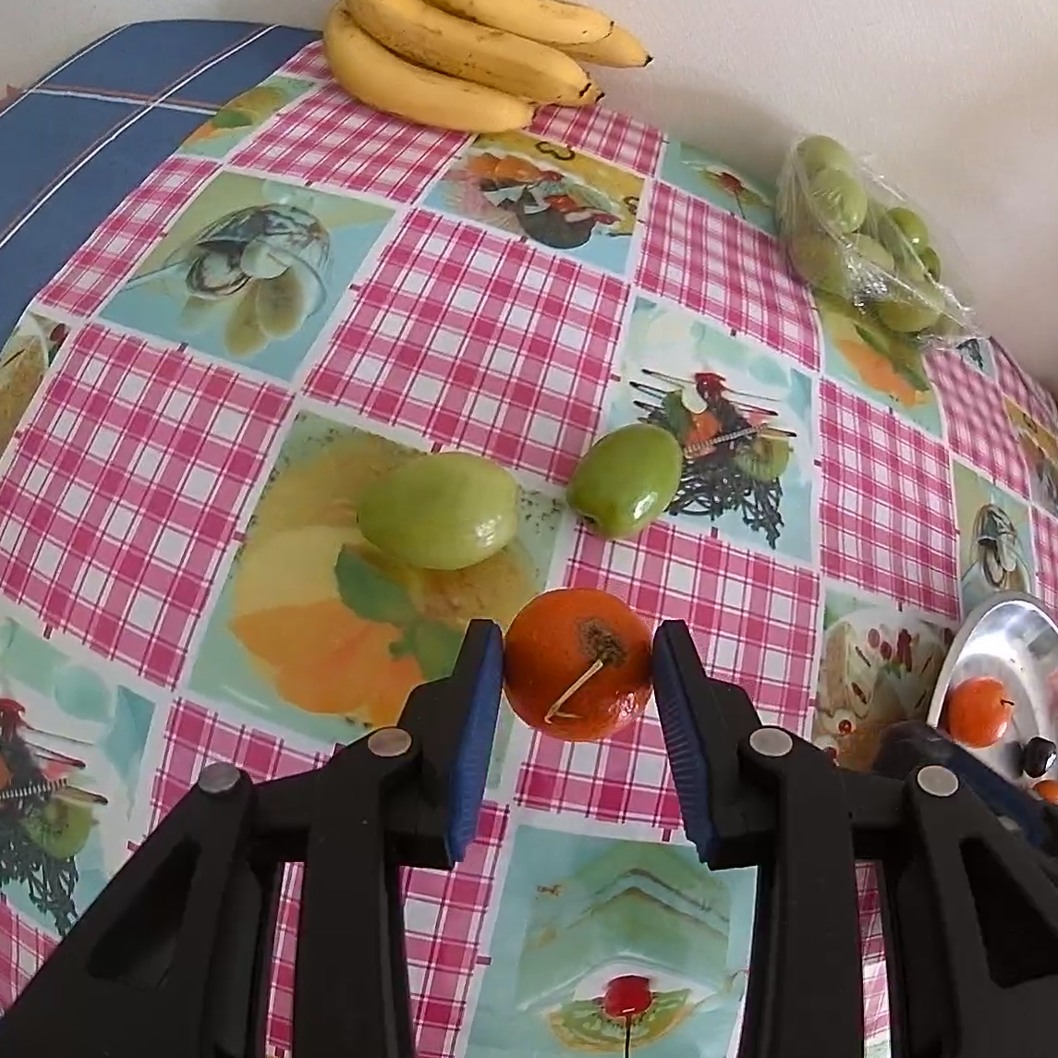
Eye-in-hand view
depth reading for the orange at (566, 630)	118 millimeters.
length of the green fruit at (443, 509)	53 millimeters.
depth at the green fruit at (443, 509)	176 millimeters.
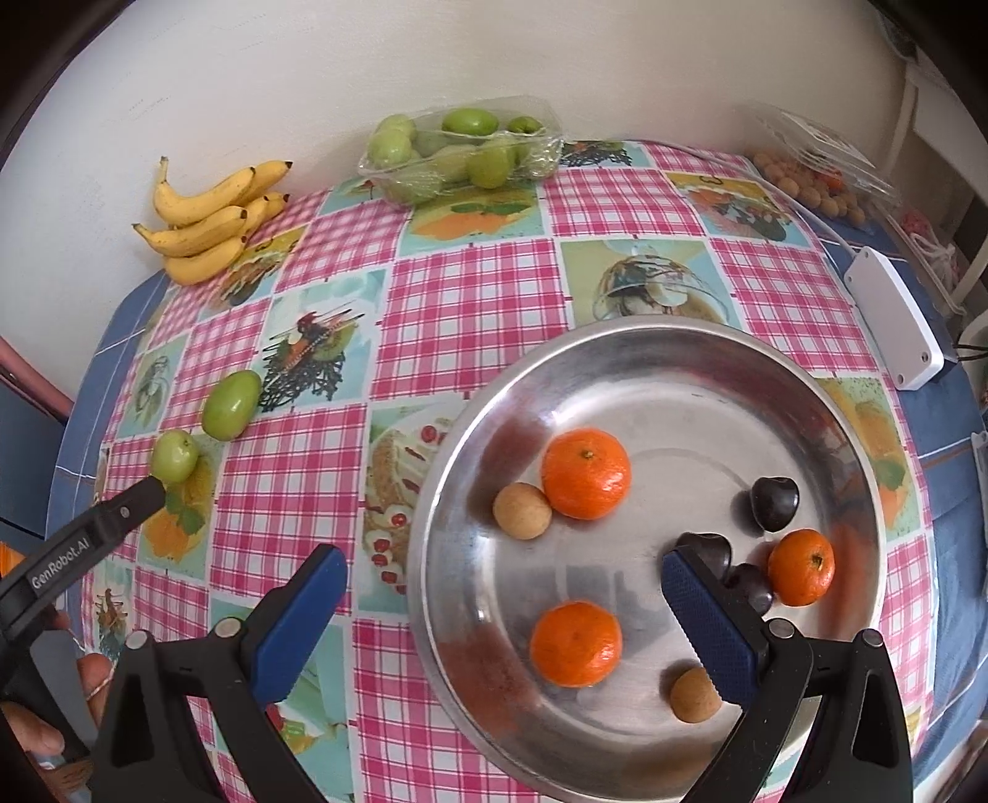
depth reading for the tan round fruit at (523, 511)	161 millimeters.
depth at the smaller orange at (801, 561)	124 millimeters.
